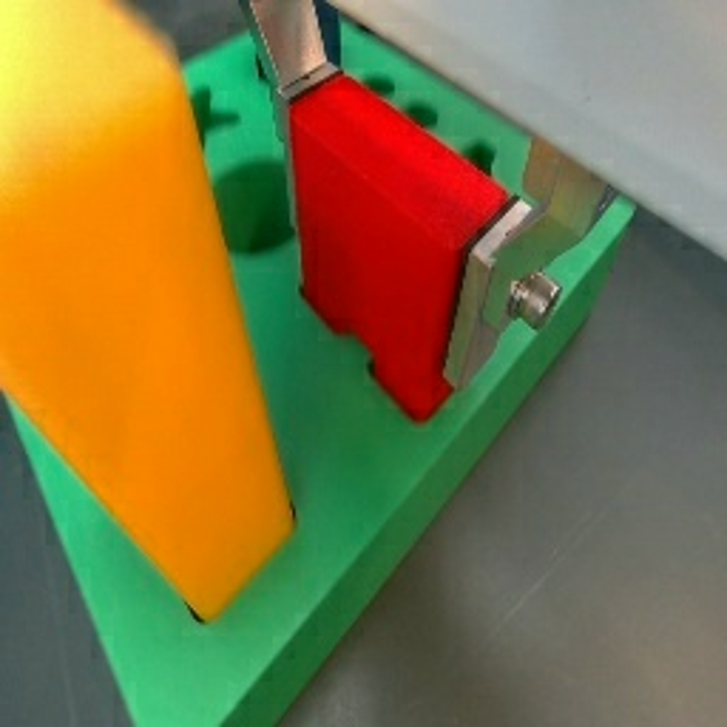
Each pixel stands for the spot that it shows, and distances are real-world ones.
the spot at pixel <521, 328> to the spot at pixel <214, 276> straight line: 128 millimetres.
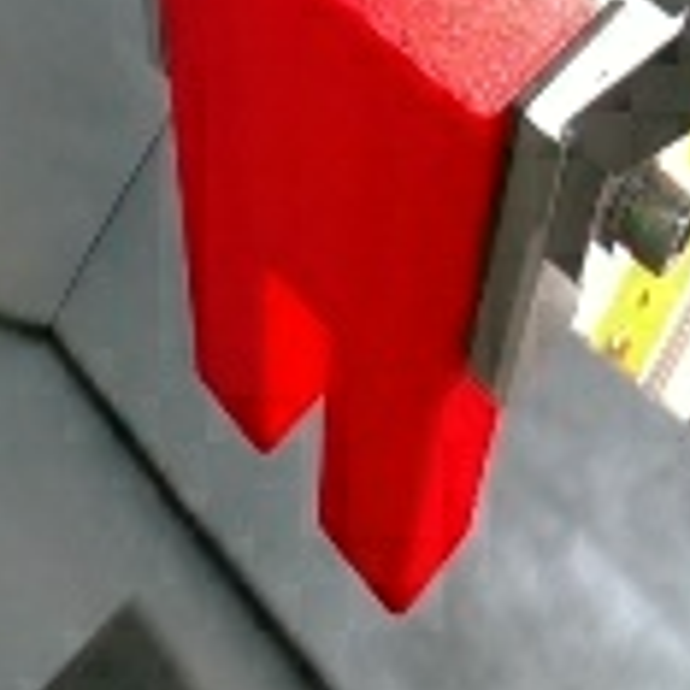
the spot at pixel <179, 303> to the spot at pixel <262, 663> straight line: 168 millimetres.
